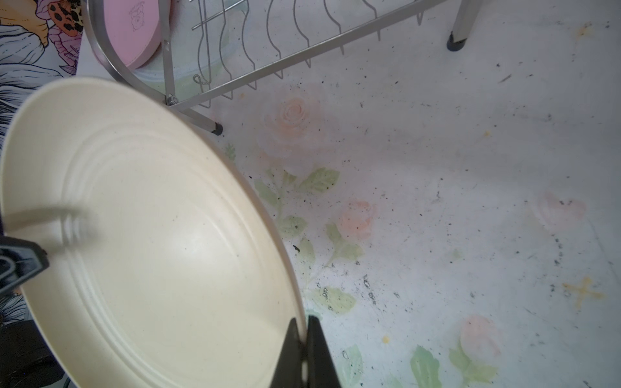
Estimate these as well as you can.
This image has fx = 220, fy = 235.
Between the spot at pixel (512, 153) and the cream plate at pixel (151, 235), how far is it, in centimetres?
It comes to 30.1 cm.
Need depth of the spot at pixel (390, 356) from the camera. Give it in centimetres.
Around 24.0 cm.
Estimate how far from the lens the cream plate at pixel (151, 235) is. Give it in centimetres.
Around 12.3 cm.
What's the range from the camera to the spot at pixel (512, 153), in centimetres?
I'd say 20.5 cm.
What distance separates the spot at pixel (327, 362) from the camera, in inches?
The depth is 2.6 in.
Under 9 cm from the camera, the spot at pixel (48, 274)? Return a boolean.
False
